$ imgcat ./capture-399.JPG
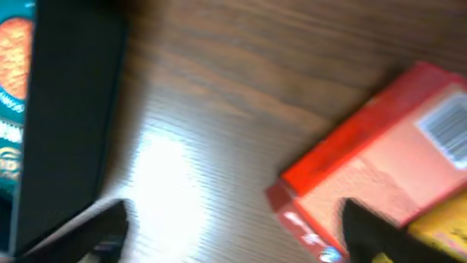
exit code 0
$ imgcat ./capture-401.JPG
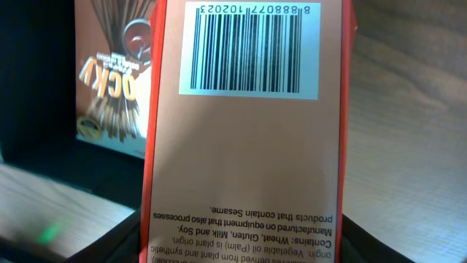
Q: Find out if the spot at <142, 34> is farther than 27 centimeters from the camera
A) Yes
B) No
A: B
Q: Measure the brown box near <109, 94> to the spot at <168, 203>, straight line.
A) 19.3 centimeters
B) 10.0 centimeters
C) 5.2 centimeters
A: A
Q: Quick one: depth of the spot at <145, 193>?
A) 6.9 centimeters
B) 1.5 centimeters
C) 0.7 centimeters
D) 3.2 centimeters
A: A
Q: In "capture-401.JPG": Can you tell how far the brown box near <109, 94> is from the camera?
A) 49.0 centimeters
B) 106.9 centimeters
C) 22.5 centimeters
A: C
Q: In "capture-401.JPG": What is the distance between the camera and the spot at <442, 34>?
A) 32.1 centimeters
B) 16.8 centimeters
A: B
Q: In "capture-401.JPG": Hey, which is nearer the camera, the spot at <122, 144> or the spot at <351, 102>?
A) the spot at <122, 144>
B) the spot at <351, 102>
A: B
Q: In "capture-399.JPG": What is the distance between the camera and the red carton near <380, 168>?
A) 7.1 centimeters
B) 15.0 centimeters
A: B
